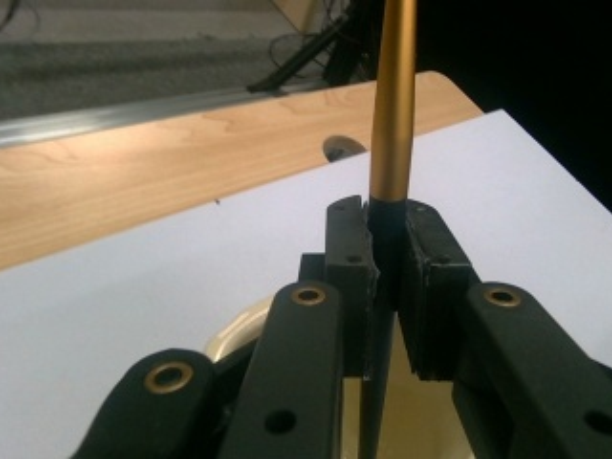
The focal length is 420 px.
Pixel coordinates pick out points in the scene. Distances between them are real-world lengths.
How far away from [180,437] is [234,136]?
1.080 feet

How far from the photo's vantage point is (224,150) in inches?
13.62

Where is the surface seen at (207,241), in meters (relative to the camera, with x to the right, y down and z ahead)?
(-0.061, 0.008, 0.267)

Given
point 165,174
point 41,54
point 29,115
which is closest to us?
point 165,174

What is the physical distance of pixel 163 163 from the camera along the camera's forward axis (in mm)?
319

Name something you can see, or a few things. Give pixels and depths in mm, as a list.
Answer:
- stick (393,123): 86 mm

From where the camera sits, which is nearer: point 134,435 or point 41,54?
point 134,435

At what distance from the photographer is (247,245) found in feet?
0.899

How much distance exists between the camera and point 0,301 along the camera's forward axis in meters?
0.214

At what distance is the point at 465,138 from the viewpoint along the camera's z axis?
1.419 feet

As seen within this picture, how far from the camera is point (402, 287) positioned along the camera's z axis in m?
0.091

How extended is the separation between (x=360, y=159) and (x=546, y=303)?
19.6 cm

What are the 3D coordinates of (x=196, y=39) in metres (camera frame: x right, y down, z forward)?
(-0.399, -0.696, 1.546)

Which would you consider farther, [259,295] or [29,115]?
[29,115]

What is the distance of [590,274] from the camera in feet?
1.209

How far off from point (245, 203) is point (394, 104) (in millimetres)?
216

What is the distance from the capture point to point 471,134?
1.447ft

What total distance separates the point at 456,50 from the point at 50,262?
629 millimetres
